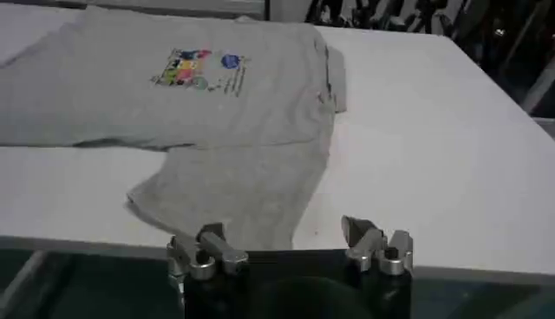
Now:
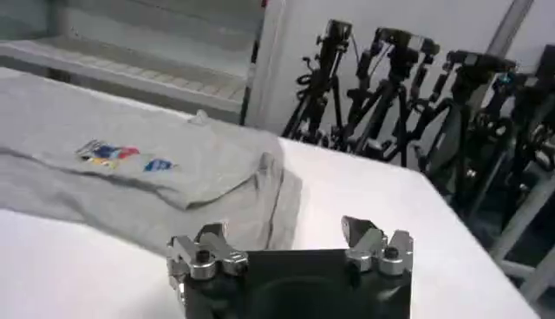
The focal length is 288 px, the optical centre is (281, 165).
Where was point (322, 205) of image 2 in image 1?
[364, 71]
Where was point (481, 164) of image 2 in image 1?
[511, 22]
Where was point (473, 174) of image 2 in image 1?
[502, 33]
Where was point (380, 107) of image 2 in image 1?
out of view
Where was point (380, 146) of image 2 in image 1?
[403, 23]
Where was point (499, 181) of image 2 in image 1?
[530, 37]
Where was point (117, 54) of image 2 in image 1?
out of view
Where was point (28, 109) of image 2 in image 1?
[108, 35]
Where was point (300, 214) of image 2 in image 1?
[349, 79]
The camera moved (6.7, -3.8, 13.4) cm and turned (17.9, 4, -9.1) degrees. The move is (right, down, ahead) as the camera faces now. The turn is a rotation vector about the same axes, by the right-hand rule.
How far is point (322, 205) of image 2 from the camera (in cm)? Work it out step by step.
Same point in image 1: (364, 71)
Lens distortion: small
Corrected for the turn = (364, 71) rotated by (-17.9, -4, 9.1) degrees = (346, 176)
Shift in y = 176 - 205 = -29 px
Pixels from centre = 176 - 165 = 11 px
Depth = (focal length * move down - pixels from centre * move ahead) / shift = (288 * (-3.8) - 11 * 13.4) / (-29) = (-1094.4 - 147.4) / (-29) = -1241.8 / (-29) = 42.8 cm
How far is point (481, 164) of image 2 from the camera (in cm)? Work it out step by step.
Same point in image 1: (511, 22)
Lens distortion: small
Corrected for the turn = (511, 22) rotated by (-17.9, -4, 9.1) degrees = (475, 157)
Shift in y = 157 - 164 = -7 px, too small to triangulate
Estimated depth ~ 109.1 cm
